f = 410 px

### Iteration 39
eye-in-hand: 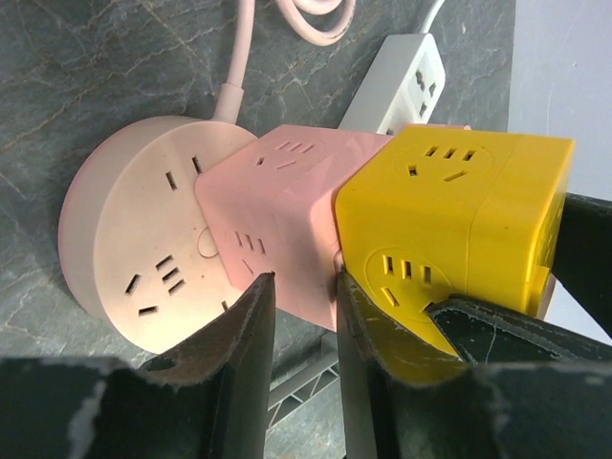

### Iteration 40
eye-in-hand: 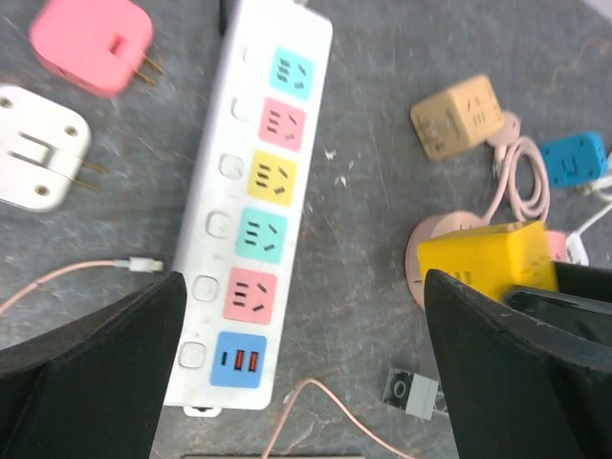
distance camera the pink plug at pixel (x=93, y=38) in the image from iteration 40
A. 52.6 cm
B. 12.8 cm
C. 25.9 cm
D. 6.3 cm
C

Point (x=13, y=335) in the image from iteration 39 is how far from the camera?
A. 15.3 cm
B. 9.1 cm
A

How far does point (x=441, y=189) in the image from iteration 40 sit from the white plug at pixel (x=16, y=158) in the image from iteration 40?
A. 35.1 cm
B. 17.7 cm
A

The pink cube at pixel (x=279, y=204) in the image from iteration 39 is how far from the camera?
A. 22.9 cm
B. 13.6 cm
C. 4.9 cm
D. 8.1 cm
B

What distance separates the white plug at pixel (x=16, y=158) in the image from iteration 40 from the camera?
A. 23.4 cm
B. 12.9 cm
A

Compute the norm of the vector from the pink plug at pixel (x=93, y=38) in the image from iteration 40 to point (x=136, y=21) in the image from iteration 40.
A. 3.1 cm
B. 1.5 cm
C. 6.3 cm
A

